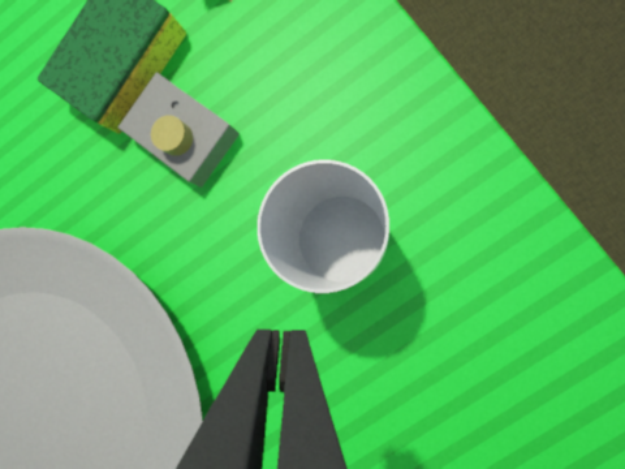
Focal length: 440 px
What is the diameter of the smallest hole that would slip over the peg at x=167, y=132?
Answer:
roughly 0.02 m
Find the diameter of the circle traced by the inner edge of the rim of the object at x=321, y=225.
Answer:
roughly 0.06 m
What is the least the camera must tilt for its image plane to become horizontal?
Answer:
roughly 12 degrees
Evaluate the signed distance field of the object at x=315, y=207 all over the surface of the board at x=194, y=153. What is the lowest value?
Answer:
roughly 0.07 m
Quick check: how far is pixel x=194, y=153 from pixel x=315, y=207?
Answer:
roughly 0.08 m
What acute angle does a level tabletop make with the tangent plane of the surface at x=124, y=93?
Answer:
roughly 89 degrees
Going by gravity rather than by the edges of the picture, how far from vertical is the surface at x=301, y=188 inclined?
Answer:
roughly 2 degrees
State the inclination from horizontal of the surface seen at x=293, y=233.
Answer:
roughly 86 degrees
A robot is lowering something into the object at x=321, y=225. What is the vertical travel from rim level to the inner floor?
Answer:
roughly 0.07 m
